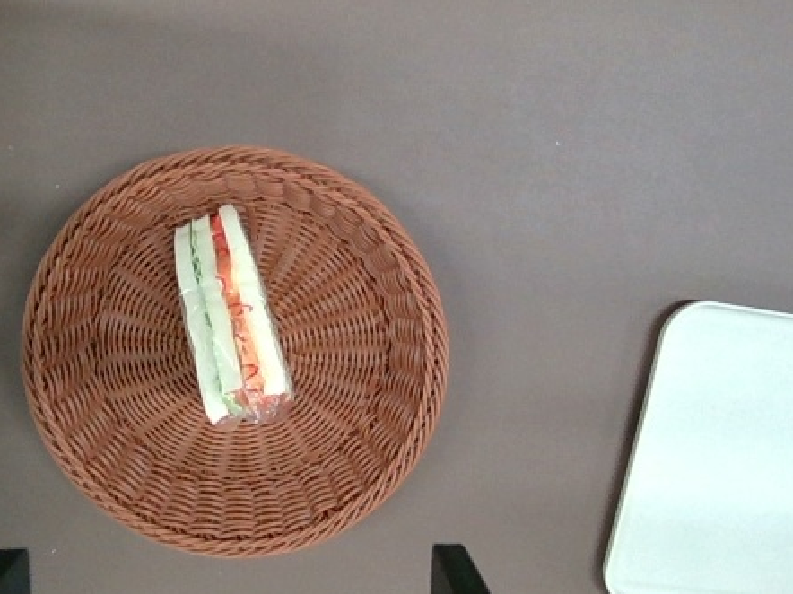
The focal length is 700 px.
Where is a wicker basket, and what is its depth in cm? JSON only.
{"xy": [112, 435], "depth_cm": 51.5}
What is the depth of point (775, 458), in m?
0.570
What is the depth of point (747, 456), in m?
0.568
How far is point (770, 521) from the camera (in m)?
0.579
